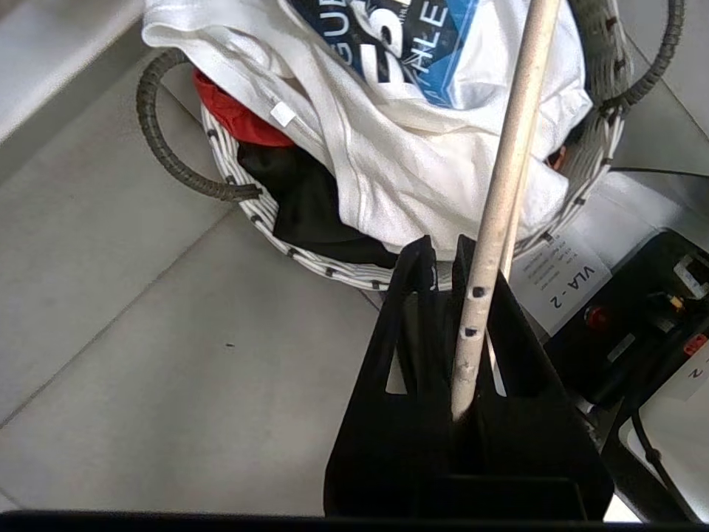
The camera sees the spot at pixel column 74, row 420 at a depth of 79 cm.
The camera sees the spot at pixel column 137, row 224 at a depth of 77 cm.
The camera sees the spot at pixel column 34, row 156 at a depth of 75 cm.
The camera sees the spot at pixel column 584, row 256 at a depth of 53 cm.
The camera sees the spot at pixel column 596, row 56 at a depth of 44 cm.
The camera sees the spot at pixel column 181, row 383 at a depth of 79 cm.
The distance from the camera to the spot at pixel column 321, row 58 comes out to 34 cm.
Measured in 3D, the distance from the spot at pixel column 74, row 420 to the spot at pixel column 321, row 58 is 73 cm.
